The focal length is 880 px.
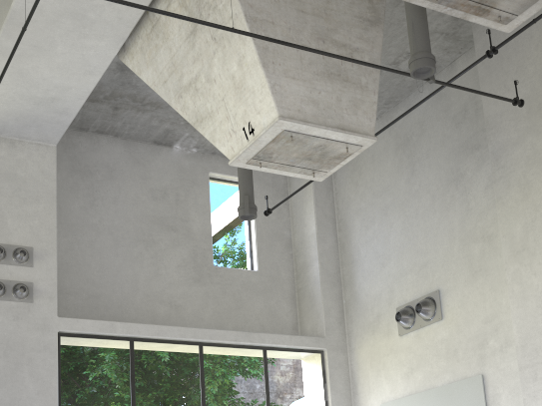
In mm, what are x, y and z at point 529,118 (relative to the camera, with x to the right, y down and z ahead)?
(3228, -1034, 11299)

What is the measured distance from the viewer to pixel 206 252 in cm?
1499

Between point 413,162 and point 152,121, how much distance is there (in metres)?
4.25

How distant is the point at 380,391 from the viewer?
13.8 metres

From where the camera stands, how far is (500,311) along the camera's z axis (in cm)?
1177

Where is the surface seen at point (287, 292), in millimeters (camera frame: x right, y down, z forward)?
(302, 1591, 15518)

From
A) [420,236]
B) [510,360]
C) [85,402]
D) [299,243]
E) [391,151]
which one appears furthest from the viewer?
[85,402]

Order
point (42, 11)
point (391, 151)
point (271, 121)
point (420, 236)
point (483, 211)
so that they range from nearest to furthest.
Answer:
point (271, 121)
point (42, 11)
point (483, 211)
point (420, 236)
point (391, 151)

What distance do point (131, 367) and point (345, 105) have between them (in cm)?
555

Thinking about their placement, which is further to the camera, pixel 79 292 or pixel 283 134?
pixel 79 292

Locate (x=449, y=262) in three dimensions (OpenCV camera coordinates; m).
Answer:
(2.60, 0.88, 12.83)

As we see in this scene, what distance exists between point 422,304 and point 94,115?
596cm

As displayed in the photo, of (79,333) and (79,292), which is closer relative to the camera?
(79,333)

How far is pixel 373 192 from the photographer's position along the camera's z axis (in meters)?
14.8

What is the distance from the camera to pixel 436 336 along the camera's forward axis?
12817 mm

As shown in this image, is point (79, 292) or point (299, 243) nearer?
point (79, 292)

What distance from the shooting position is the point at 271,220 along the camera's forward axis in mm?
15926

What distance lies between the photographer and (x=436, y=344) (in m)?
12.8

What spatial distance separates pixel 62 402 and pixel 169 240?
690 inches

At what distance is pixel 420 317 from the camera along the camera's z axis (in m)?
13.2

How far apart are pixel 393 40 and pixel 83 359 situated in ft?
74.0

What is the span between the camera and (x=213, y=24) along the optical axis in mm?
8592

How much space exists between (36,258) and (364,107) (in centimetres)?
562
